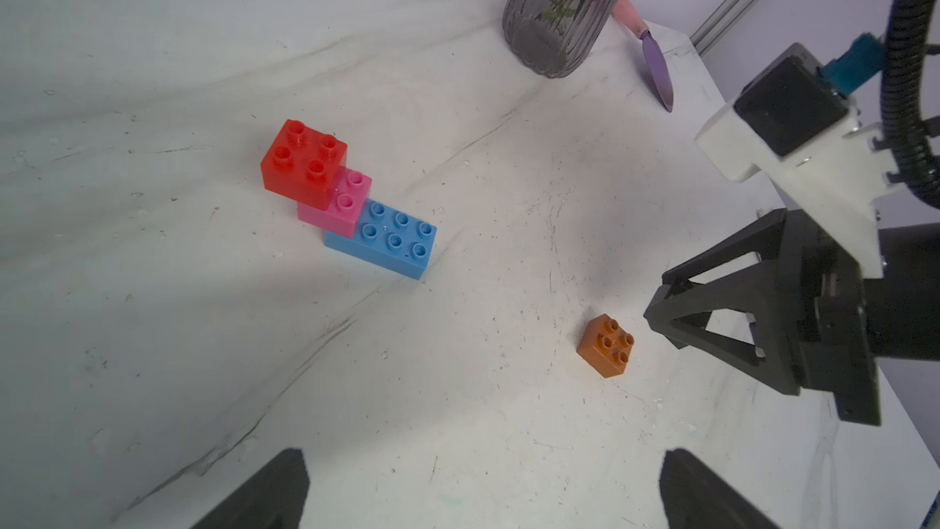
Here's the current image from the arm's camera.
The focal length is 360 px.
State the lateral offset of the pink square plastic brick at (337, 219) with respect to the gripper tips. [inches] Left: 3.3 in
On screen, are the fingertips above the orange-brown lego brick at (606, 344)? No
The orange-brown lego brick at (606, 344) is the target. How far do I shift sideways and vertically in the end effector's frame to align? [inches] Right: 3.5 in / down: 3.3 in
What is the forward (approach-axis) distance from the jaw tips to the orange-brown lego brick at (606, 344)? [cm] Around 15.5 cm
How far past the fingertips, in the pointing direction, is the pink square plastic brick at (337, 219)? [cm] Around 12.8 cm
